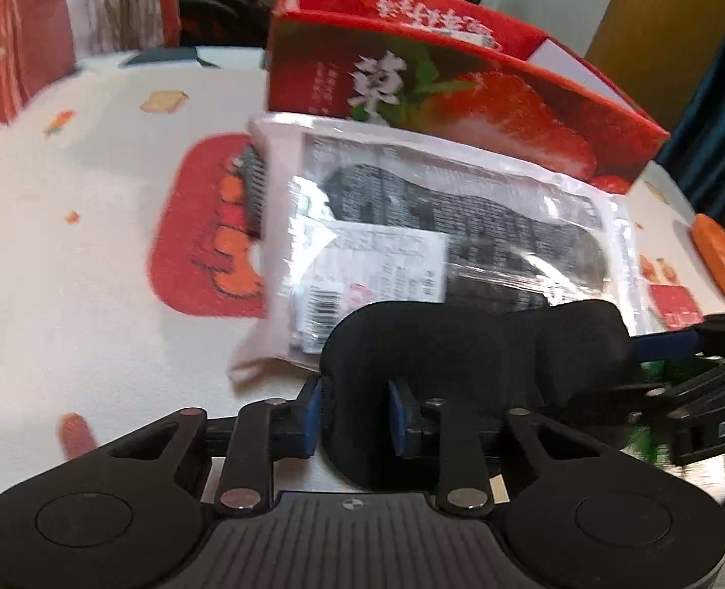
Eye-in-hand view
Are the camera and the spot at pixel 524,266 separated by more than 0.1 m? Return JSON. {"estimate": true}
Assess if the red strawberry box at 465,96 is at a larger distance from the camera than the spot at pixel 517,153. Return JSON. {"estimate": false}
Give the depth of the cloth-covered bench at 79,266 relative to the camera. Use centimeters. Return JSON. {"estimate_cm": 19.0}
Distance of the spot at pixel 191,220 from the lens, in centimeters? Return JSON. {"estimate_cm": 22.9}
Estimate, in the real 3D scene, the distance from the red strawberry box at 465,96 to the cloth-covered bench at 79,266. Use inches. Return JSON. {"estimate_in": 10.1}
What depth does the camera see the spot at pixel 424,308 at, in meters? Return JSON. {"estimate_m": 0.158}
